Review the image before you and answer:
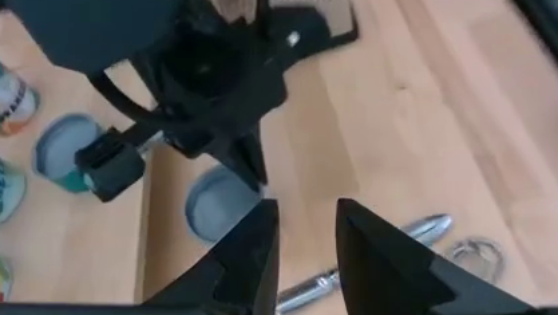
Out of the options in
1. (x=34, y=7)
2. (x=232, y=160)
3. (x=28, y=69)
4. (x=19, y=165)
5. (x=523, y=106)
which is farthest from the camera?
(x=28, y=69)

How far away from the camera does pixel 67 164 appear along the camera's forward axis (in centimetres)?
35.5

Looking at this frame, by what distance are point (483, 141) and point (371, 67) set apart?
0.402ft

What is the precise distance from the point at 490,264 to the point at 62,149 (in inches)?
13.75

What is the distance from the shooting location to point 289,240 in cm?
35.5

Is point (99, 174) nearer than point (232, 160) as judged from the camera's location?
Yes

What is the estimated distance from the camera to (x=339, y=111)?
0.401 meters

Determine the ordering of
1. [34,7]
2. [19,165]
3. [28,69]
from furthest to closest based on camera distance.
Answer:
[28,69] → [19,165] → [34,7]

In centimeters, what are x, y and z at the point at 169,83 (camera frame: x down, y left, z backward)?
(-4.0, 5.9, -23.1)

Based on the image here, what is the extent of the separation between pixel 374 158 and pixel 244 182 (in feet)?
0.373

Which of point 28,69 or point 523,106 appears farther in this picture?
point 28,69

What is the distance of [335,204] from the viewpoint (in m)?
0.360

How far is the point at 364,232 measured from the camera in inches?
3.36

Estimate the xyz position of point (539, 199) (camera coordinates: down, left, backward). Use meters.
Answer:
(0.030, -0.191, -0.323)

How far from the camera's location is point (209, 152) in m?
0.277

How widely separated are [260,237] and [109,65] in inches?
4.83

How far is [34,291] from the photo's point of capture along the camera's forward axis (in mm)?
341

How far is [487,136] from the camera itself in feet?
1.163

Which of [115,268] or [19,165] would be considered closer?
[115,268]

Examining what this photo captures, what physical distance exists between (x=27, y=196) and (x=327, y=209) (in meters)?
0.271

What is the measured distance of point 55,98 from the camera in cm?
44.0

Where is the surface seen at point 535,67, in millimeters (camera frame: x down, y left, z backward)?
(-77, -220, -373)

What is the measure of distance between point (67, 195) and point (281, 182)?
7.45 inches
